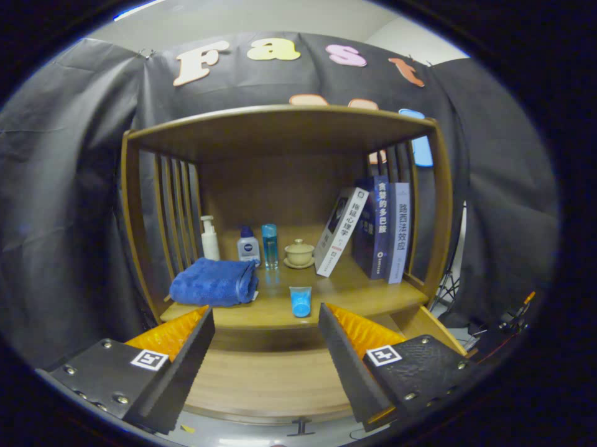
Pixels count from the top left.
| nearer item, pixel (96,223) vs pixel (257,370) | Pixel (257,370). |
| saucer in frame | True. |
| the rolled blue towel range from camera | 0.34 metres. |
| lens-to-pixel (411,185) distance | 0.39 metres. |
